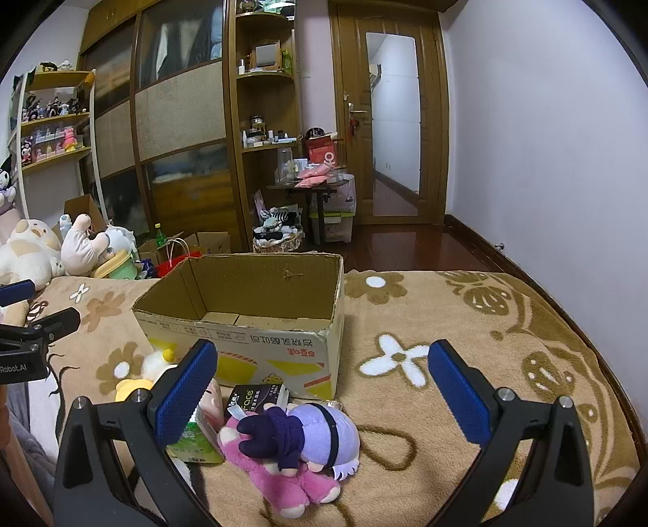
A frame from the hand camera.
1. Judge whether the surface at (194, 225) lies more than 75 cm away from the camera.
yes
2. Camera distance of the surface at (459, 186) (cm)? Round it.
173 cm
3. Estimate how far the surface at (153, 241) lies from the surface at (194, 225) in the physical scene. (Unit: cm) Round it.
33 cm
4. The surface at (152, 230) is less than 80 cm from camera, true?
no
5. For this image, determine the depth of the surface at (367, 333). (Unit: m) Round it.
0.34 m
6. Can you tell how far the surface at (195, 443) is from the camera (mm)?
159 mm
